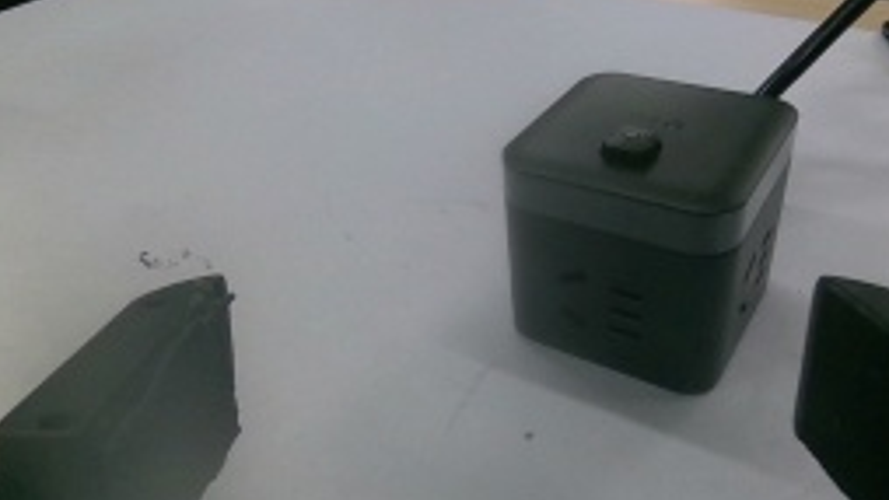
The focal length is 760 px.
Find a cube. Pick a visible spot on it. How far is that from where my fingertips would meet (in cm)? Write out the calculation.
Where the fingertips would meet: pixel (507, 313), depth ≈ 11.2 cm
Cube: pixel (649, 225), depth ≈ 16.9 cm
Forward = object depth − fingertip depth = 16.9 − 11.2 = 5.7 cm
Right of the fingertips ≈ 3.6 cm
Down from the fingertips ≈ -1.6 cm
Straight-line distance = √(forward² + right² + down²) = √(5.7² + 3.6² + (-1.6)²) = 6.9 cm
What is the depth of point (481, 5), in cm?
43.2
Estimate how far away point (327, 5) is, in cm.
46.6
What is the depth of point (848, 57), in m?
0.34
